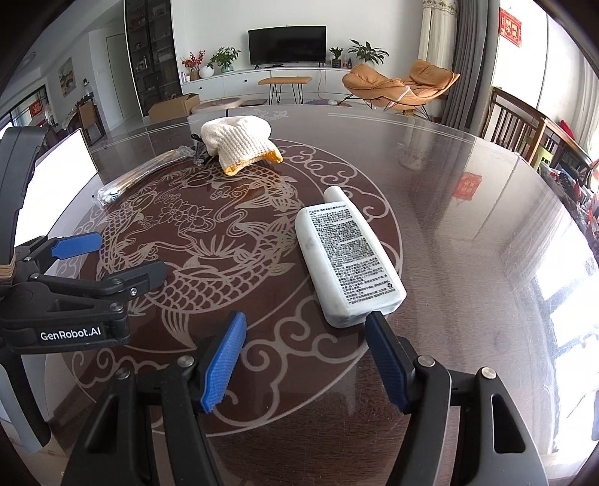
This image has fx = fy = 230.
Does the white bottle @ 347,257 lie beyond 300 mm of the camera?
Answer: no
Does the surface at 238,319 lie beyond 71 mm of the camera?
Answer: yes
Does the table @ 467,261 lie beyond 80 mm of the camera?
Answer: yes
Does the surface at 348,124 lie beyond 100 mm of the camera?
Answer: yes
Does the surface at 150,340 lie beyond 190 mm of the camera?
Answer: no
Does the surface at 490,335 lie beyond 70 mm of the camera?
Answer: yes
